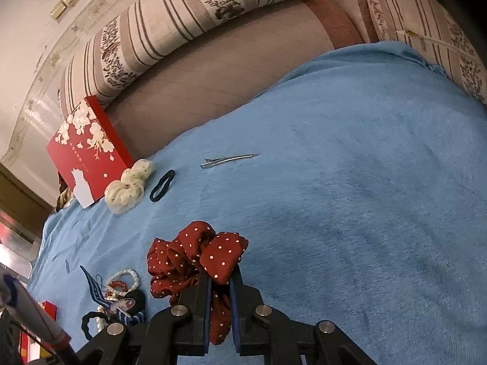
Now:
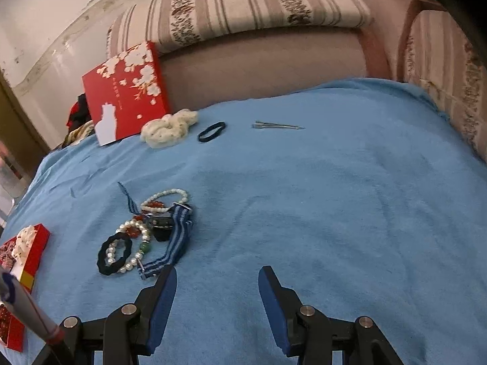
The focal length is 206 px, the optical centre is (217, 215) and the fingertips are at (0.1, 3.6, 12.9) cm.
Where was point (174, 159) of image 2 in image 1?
[132, 227]
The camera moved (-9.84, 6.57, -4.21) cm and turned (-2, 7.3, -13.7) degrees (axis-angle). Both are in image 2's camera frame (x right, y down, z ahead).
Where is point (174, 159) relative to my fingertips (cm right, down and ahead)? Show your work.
Same point in image 1: (132, 227)
Lens distortion: small
With the camera's turn undone = (132, 227) rotated by (2, -7.3, 13.7) degrees = (100, 195)
Disparity in x = 100 − 174 = -74 px
Pixels from centre = 100 − 217 = -117 px
Depth = (focal length × move right − pixels from centre × move ahead) / disparity = (206 × (-9.84) − (-117) × (-4.21)) / (-74) = (-2027.04 − 492.57) / (-74) = -2519.61 / (-74) = 34.0 cm
Right of the camera ≈ -7.5 cm
Down from the camera ≈ -9.8 cm
Offset = (right, down, depth) − fingertips = (-7.5, -9.8, 34.0) − (0.1, 3.6, 12.9) = (-7.6, -13.4, 21.1) cm
Would closing now pinch that exact spot? no
